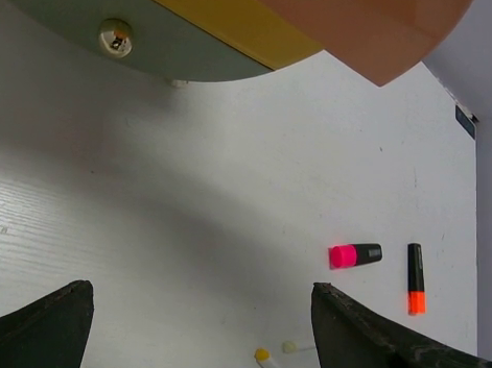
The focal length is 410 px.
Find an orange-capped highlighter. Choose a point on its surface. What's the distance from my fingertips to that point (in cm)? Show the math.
Where the fingertips would meet: at (199, 290), depth: about 14.9 cm
Orange-capped highlighter: at (416, 277), depth: about 60.5 cm
Ahead = object depth - fingertip depth = 60.5 - 14.9 = 45.6 cm
Right of the fingertips: about 30.4 cm
Down from the fingertips: about 3.2 cm
Distance = sqrt(ahead^2 + right^2 + down^2) = sqrt(45.6^2 + 30.4^2 + 3.2^2) = 54.9 cm
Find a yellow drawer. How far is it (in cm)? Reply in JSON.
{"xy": [233, 22], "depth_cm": 24.6}
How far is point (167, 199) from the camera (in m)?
0.343
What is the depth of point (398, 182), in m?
0.613
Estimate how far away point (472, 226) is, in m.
0.804
